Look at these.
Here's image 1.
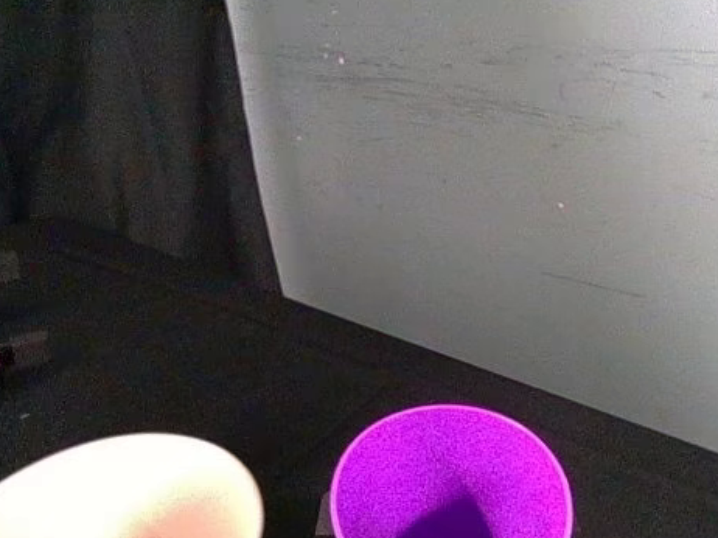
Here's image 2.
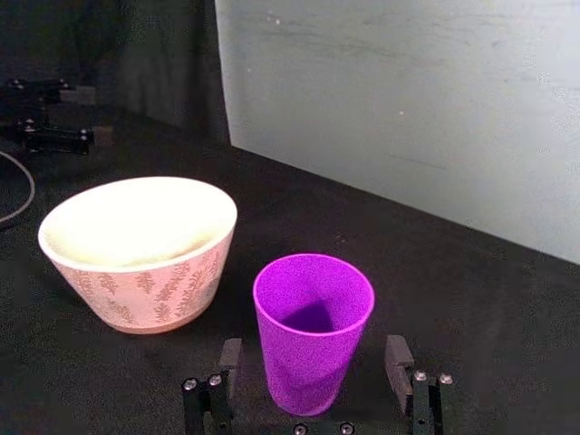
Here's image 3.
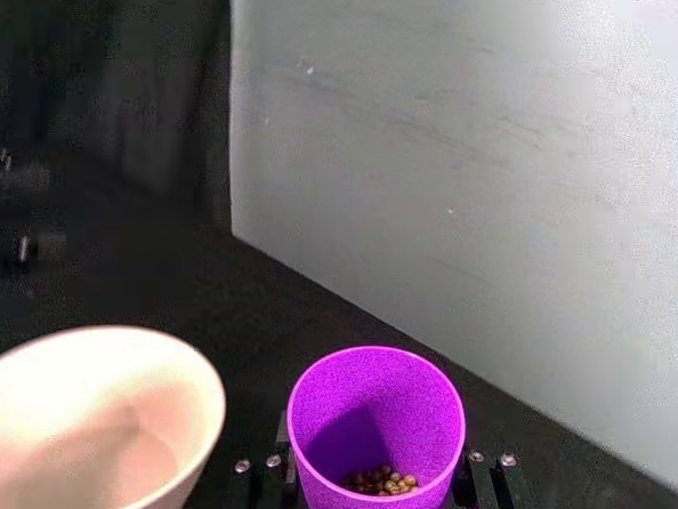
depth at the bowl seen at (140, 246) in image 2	32.2 centimetres.
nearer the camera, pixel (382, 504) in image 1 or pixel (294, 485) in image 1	Pixel (382, 504) in image 1.
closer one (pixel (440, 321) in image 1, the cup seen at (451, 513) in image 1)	The cup seen at (451, 513) in image 1.
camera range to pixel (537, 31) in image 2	54.1 centimetres.
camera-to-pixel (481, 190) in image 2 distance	68.3 centimetres.
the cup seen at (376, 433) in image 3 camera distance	16.7 centimetres.
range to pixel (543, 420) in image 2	22.9 centimetres.
